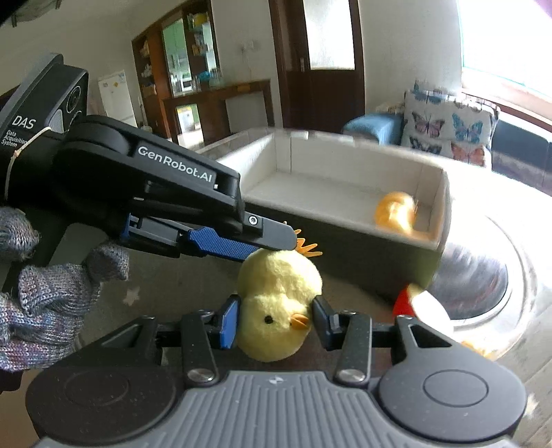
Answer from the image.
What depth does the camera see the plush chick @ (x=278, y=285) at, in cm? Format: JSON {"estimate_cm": 12.8}
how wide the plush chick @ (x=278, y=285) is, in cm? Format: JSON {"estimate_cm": 3.5}
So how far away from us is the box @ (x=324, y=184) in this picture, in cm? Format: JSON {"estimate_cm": 37.6}
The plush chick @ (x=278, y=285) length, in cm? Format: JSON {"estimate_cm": 5.8}
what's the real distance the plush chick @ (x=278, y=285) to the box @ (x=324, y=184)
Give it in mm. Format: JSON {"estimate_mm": 279}
